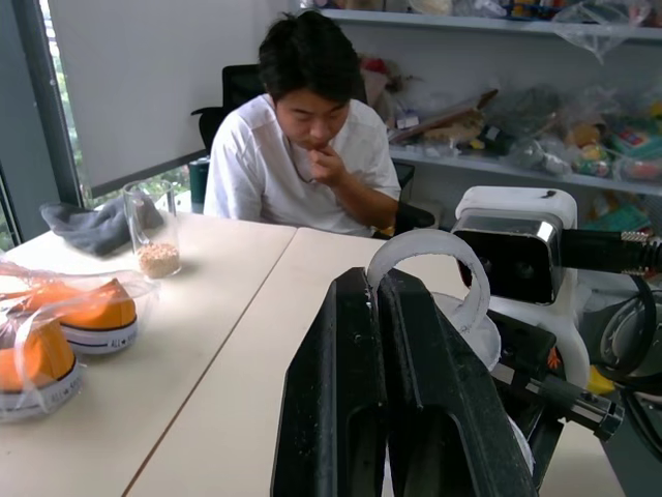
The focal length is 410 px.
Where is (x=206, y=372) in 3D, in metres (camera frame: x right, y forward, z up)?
(-0.125, 0.406, -0.121)

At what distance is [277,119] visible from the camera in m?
0.84

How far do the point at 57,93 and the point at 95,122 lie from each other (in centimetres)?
12.1

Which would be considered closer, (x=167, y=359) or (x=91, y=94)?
(x=167, y=359)

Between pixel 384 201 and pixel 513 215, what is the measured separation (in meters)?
0.84

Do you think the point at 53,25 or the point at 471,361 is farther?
the point at 53,25

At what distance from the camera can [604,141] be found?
4.769 ft

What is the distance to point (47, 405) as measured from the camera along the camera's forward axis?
0.34 meters

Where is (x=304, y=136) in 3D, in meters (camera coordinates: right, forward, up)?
(-0.054, 0.825, 0.233)

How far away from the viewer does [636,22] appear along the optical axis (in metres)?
1.16

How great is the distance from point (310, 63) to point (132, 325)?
0.55 m

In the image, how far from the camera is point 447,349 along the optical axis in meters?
0.07

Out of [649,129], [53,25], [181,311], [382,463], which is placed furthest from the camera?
[649,129]

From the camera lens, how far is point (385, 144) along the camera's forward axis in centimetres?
99.2

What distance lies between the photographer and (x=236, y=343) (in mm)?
448

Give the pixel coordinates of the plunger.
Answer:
(433, 271)

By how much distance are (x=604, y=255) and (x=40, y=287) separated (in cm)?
42.1

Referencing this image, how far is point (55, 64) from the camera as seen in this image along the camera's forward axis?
2.347 feet

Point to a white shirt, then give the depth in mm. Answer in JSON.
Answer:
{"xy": [279, 184], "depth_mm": 898}
